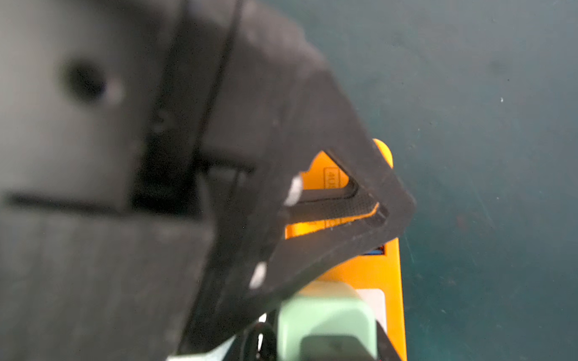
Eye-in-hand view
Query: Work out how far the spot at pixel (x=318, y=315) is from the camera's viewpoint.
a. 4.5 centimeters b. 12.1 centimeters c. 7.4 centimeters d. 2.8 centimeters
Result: c. 7.4 centimeters
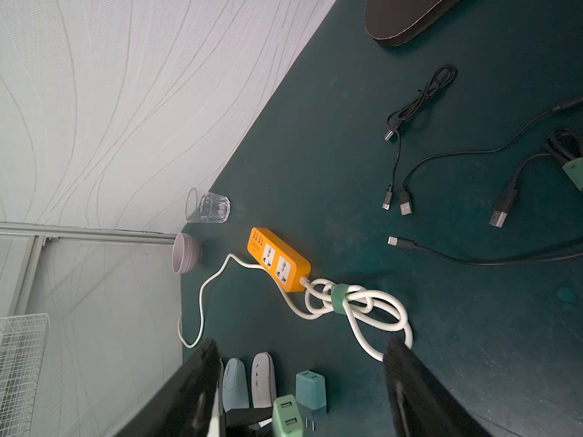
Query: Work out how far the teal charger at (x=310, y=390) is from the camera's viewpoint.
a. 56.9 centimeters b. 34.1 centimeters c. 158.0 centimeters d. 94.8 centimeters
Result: b. 34.1 centimeters
